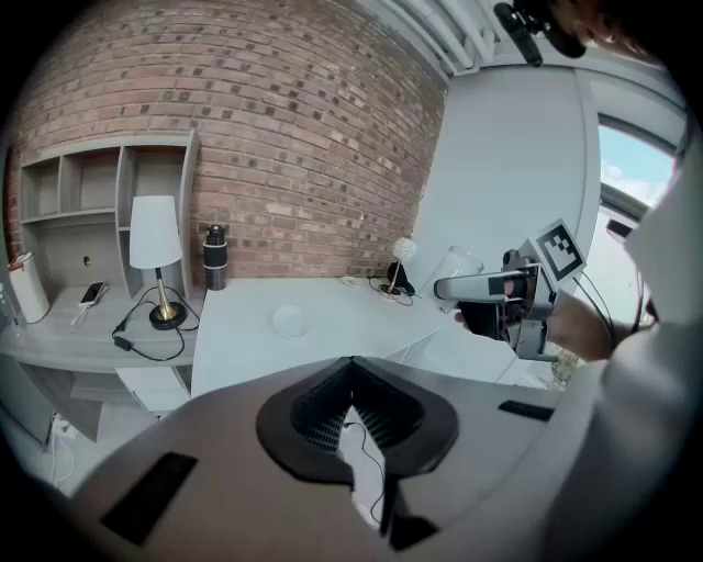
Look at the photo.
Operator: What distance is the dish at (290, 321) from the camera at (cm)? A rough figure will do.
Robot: 54 centimeters
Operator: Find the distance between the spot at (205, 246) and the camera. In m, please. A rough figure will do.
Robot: 0.49 meters
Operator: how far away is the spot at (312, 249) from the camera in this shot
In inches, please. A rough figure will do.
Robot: 34 inches
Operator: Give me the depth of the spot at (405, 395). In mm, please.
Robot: 62 millimeters
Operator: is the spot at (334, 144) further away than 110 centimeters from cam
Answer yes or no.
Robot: no
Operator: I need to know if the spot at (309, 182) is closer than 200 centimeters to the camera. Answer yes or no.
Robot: yes
